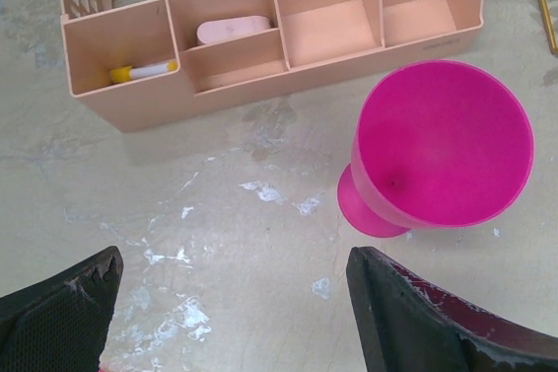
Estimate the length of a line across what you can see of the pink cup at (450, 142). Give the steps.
Physical size ≈ 8.4 cm
Endpoints: (351, 157), (530, 131)
Size in the image = √((530 − 351)² + (157 − 131)²) = 181 px
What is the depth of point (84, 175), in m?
0.391
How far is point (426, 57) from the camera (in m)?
0.374
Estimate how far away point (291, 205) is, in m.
0.369
